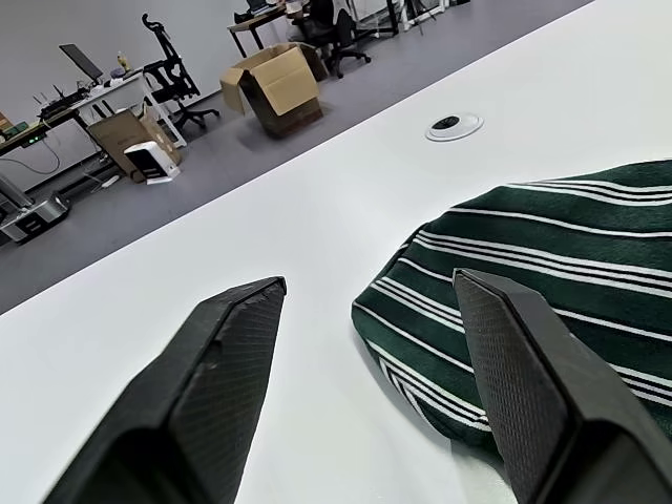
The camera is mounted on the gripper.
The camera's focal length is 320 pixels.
Input: Relative to pixel 532,334, how far back does pixel 641,135 sit?
A: 19.6 cm
B: 12.4 cm
Output: A
Input: How far do you reckon pixel 368,334 is from pixel 641,135?
A: 13.4 cm
B: 6.5 cm
C: 27.7 cm
D: 57.2 cm
Output: C
Input: Find the distance between pixel 149,268 and the camera.
A: 21.3 cm
B: 6.6 cm
C: 38.4 cm
D: 11.8 cm
Output: C
Input: Of pixel 302,428 and pixel 397,259, which lies nearer to the camera?
A: pixel 302,428
B: pixel 397,259
Output: A
Input: Give the depth of pixel 616,330 relative to the camera.
A: 16.3 cm
B: 35.3 cm
Output: A
Input: Tell me how far into the scene pixel 368,334 sits, measured from the camera.
A: 38.5 cm
B: 68.3 cm
C: 21.6 cm
Output: C
